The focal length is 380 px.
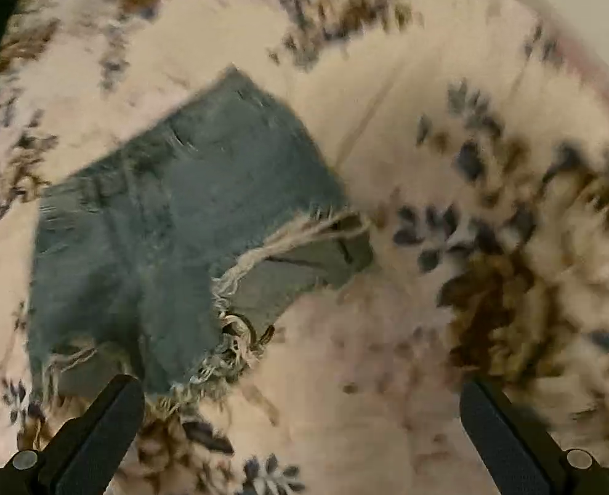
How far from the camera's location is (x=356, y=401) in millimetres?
269

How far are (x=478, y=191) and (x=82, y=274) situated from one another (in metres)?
0.39

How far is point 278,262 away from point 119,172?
8.53 inches

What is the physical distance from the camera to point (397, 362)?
0.28m

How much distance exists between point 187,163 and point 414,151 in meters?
0.22

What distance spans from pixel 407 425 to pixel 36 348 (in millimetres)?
380

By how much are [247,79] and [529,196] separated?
31.2cm

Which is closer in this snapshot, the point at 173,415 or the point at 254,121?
the point at 173,415

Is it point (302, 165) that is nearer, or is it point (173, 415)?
point (173, 415)

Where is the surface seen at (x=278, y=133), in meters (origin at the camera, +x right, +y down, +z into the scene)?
(-0.025, -0.110, 0.355)

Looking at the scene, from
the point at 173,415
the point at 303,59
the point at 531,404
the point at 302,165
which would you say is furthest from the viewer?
the point at 303,59

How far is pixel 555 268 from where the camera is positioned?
278mm

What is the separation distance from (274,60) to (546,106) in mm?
305

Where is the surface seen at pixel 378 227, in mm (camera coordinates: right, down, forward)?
(61, -17, 310)

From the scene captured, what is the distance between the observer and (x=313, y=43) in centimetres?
39.4

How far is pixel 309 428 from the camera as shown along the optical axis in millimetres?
268

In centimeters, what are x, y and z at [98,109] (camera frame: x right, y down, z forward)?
(-27.0, -18.5, 42.7)

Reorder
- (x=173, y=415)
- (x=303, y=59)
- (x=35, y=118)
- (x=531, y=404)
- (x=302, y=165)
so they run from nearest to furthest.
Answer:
1. (x=531, y=404)
2. (x=173, y=415)
3. (x=302, y=165)
4. (x=303, y=59)
5. (x=35, y=118)

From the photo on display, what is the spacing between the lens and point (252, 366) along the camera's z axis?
0.29 meters

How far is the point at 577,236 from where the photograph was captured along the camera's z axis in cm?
28.3

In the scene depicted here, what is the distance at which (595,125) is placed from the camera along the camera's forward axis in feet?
1.04

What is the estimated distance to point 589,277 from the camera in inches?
10.59

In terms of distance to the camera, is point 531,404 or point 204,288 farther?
point 204,288
